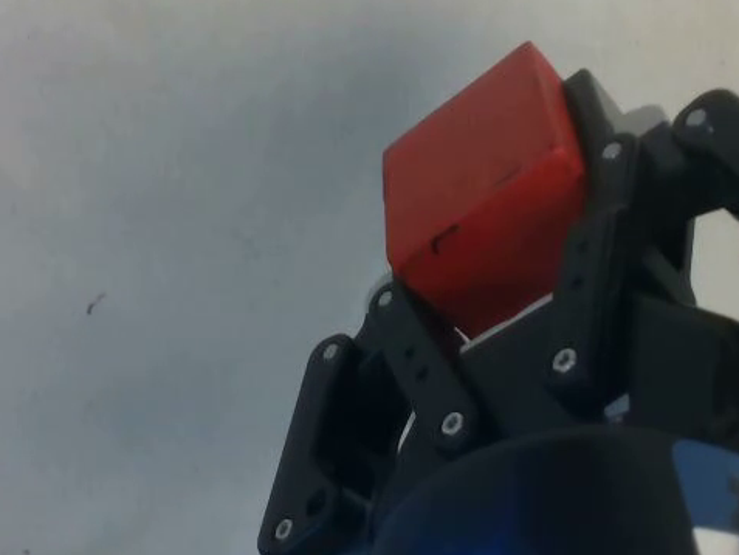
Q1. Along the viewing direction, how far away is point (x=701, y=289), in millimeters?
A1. 433 mm

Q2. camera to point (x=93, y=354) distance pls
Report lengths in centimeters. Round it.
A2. 45 cm

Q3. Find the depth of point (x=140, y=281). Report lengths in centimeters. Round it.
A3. 42 cm

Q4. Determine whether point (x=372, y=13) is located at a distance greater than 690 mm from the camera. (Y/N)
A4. N

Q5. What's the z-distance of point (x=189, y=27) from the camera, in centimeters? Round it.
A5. 34 cm

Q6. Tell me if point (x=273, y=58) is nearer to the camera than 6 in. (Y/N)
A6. N

